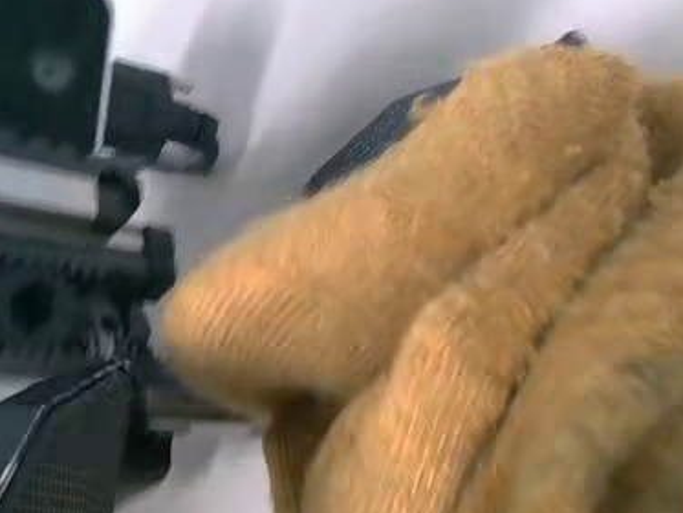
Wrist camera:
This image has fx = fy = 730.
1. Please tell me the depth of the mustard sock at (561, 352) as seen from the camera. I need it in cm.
About 6.7 centimetres
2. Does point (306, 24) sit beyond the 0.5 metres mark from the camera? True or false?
False
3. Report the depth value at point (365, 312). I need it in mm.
About 75 millimetres
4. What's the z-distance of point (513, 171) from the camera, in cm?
About 7.6 centimetres
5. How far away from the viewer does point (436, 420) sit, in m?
About 0.068 metres
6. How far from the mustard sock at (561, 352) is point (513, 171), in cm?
About 2.0 centimetres
